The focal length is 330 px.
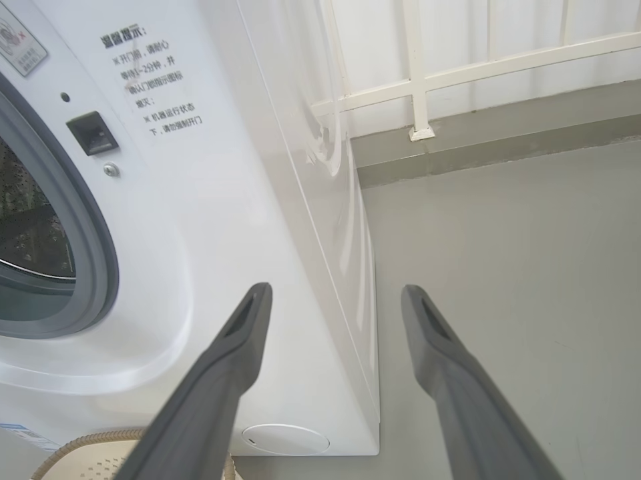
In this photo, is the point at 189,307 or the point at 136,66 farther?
the point at 189,307

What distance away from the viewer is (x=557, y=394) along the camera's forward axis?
0.40 meters

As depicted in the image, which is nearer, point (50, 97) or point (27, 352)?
point (50, 97)

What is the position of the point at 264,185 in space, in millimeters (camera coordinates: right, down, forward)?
(-30, -29, 178)

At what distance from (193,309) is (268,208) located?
0.361 ft

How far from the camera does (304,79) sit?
28.8cm

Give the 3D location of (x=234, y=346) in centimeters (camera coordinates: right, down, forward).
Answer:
(-2.0, 2.5, 7.7)

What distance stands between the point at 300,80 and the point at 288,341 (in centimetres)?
21.3

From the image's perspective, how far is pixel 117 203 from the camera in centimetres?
21.5

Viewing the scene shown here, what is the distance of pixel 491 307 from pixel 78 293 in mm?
564

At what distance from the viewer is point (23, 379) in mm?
363

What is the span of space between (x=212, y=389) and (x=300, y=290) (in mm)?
153

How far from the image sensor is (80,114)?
7.05 inches

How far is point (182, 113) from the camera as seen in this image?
0.513ft

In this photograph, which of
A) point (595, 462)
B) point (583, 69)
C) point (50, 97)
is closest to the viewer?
point (50, 97)

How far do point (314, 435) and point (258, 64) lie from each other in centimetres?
34.7

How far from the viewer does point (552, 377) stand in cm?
42.1

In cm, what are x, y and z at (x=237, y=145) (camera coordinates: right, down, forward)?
(-4.1, -4.7, 16.3)

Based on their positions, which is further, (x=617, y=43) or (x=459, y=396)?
(x=617, y=43)

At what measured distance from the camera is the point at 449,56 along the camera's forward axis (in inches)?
33.41

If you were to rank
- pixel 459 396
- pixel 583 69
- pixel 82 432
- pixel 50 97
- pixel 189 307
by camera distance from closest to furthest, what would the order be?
pixel 459 396 < pixel 50 97 < pixel 189 307 < pixel 82 432 < pixel 583 69

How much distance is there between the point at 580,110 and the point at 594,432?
2.789 feet

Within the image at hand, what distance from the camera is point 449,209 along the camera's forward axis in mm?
789
